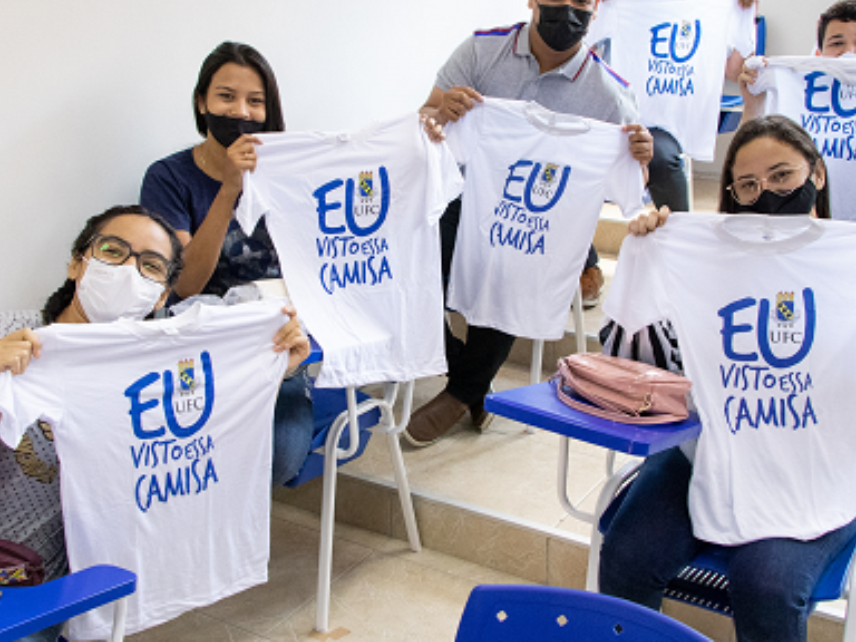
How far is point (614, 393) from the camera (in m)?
1.950
